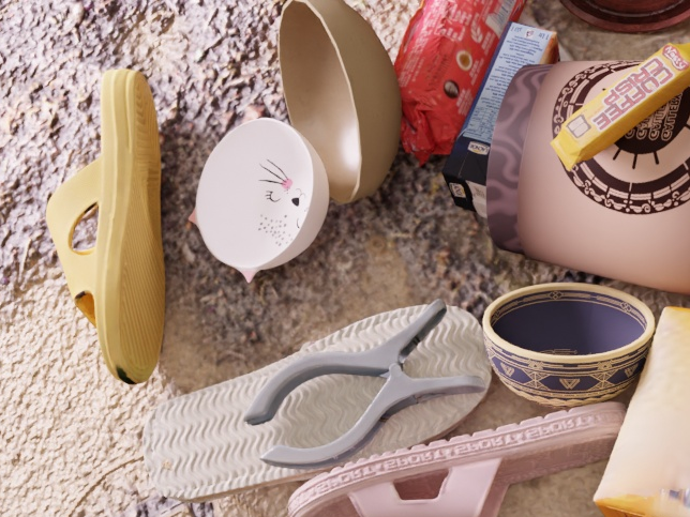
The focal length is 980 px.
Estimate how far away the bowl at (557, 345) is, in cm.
67.3
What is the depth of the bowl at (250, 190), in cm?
76.2
